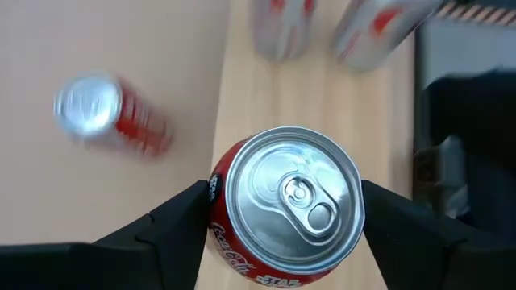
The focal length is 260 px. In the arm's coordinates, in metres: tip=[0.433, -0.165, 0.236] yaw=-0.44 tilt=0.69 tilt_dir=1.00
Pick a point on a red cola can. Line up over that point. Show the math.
Red cola can: at (294, 205)
Where the gripper would land: (284, 193)
Error right in the image ≈ 0.001 m
Error up in the image ≈ -0.006 m
Image right, in the arm's axes = (cos(yaw), sin(yaw)) = (cos(-0.44), sin(-0.44)) = (0.905, -0.426)
Image up, in the arm's axes = (-sin(yaw), cos(yaw)) = (0.426, 0.905)
Move = error right × image right + error up × image up = 0.001 × (0.905, -0.426) + (-0.006) × (0.426, 0.905) = (-0.002, -0.006) m
Goal = tip + move = (0.433, -0.165) + (-0.002, -0.006) = (0.431, -0.171) m
Distance to move = √((-0.002)² + (-0.006)²) = 0.006 m
Lined up before moving (within 0.02 m)? 0.006 < 0.02, so yes
